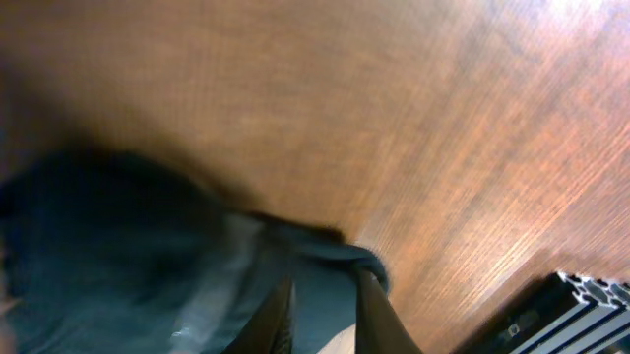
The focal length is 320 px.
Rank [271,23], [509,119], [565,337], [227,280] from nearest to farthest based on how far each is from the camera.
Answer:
[271,23], [509,119], [227,280], [565,337]

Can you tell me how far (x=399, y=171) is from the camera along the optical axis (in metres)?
0.132

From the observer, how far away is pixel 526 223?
15.4cm

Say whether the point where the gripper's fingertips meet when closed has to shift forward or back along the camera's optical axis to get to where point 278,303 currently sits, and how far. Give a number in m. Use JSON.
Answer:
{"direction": "back", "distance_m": 0.020}

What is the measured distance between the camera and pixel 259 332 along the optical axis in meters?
0.062

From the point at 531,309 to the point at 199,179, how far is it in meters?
0.207

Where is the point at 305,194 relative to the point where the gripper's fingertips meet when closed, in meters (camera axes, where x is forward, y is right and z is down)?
(0.043, -0.003, -0.027)

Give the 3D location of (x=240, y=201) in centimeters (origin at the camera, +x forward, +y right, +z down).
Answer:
(13.9, -3.1, 1.1)

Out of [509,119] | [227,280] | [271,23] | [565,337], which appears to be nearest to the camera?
[271,23]

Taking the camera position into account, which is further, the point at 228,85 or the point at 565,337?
the point at 565,337

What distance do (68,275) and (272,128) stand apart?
0.104 m

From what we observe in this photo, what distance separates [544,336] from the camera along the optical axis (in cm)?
19.1

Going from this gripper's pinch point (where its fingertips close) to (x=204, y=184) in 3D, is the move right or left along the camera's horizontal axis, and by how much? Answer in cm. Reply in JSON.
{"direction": "left", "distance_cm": 4.5}

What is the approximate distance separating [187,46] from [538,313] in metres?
0.232

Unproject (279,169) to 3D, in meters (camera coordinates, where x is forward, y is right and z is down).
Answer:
(0.129, -0.013, -0.002)

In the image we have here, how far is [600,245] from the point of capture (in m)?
0.166

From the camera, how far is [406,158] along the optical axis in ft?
0.422

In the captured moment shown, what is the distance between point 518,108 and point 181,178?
0.434 ft

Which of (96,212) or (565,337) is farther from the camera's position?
(565,337)

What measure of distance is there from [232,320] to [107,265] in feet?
0.203

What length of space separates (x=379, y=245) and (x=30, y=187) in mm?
151

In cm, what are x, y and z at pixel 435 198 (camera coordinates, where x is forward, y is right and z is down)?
(14.2, 5.5, 1.0)

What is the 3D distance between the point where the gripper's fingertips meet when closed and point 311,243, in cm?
5.7

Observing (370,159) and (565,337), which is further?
(565,337)

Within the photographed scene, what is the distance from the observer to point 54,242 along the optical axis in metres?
0.123

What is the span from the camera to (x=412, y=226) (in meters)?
0.152

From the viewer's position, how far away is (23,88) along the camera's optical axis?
0.344ft
